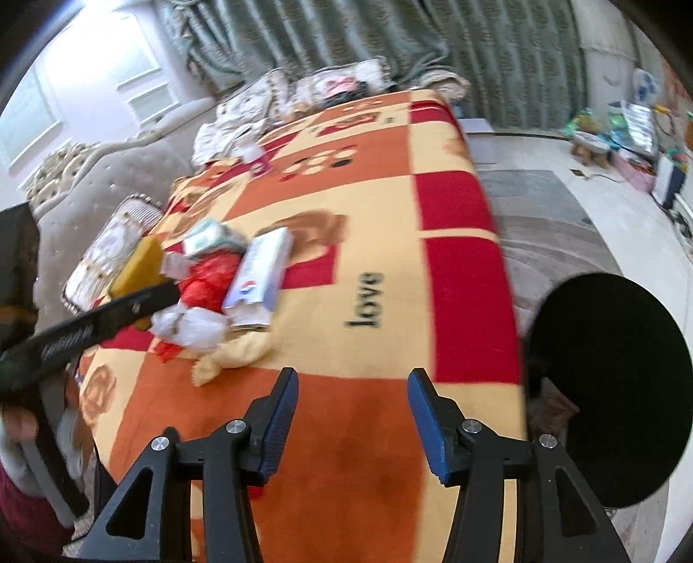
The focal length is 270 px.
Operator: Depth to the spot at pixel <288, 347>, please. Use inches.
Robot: 8.3
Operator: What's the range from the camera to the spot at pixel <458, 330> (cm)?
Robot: 17.0
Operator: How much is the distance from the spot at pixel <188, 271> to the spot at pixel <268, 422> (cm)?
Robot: 25.6
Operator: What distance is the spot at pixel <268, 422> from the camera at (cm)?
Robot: 8.0
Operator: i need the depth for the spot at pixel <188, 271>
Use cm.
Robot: 26.5
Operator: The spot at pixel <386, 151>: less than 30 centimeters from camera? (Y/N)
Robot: N.
